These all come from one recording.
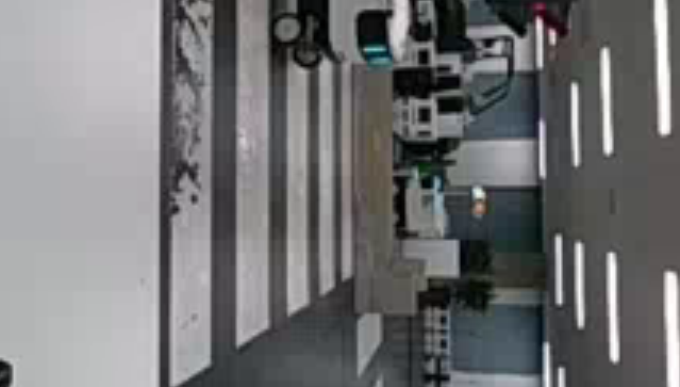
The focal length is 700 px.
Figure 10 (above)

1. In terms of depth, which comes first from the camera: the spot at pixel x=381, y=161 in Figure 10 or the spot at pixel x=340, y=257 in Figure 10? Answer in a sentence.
Of the spot at pixel x=381, y=161 in Figure 10 and the spot at pixel x=340, y=257 in Figure 10, the camera is closer to the spot at pixel x=340, y=257 in Figure 10.
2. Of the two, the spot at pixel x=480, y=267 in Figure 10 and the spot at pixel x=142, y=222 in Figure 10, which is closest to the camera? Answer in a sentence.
Checking the spot at pixel x=480, y=267 in Figure 10 against the spot at pixel x=142, y=222 in Figure 10, the one with less depth is the spot at pixel x=142, y=222 in Figure 10.
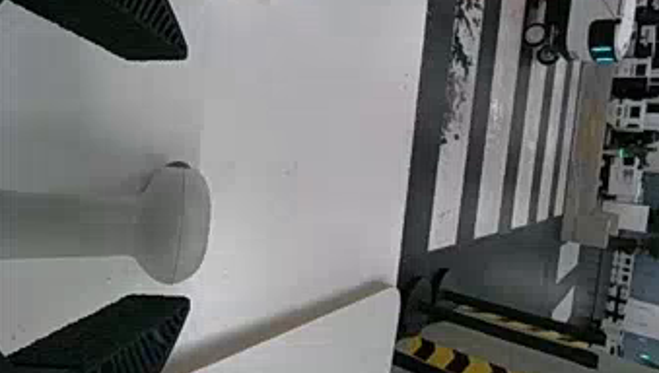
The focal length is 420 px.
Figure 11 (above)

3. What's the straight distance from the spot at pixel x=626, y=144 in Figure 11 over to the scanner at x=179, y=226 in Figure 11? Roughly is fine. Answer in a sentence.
The scanner at x=179, y=226 in Figure 11 lies at a distance from the spot at pixel x=626, y=144 in Figure 11 of about 9.9 m.
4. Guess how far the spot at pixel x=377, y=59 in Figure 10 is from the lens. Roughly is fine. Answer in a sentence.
The photo places the spot at pixel x=377, y=59 in Figure 10 at a depth of 4.0 m.
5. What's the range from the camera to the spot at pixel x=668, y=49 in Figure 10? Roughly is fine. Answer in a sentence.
The spot at pixel x=668, y=49 in Figure 10 appears at a camera distance of 6.1 m.
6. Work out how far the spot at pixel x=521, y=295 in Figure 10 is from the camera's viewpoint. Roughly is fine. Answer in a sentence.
The distance from the camera to the spot at pixel x=521, y=295 in Figure 10 is 12.8 m.
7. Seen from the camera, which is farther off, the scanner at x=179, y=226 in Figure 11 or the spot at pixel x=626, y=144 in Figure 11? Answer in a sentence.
Of the scanner at x=179, y=226 in Figure 11 and the spot at pixel x=626, y=144 in Figure 11, the one sitting further away is the spot at pixel x=626, y=144 in Figure 11.
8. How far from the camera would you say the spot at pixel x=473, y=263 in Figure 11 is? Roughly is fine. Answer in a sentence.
Along the camera's viewing axis, the spot at pixel x=473, y=263 in Figure 11 is 3.1 m out.
